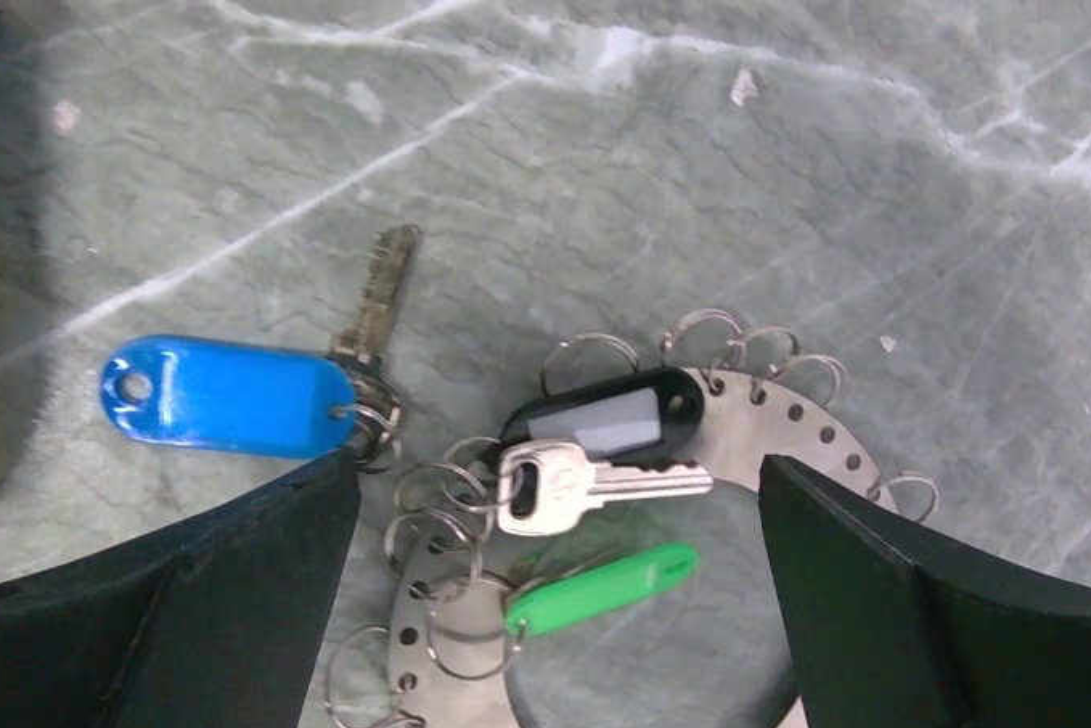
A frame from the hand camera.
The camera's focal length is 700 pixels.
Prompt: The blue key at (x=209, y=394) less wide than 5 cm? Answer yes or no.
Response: yes

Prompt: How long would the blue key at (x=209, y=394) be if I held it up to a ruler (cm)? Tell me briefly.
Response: At its longest, the blue key at (x=209, y=394) measures roughly 4.7 cm.

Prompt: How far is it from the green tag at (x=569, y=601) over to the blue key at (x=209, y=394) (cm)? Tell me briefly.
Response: Between the green tag at (x=569, y=601) and the blue key at (x=209, y=394), the distance is 8.9 cm.

